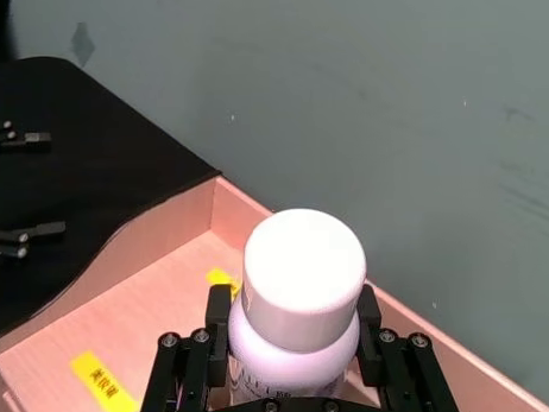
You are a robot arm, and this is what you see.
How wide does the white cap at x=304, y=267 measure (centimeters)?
3.2
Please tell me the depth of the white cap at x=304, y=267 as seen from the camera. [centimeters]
12.8
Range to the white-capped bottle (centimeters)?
12.1
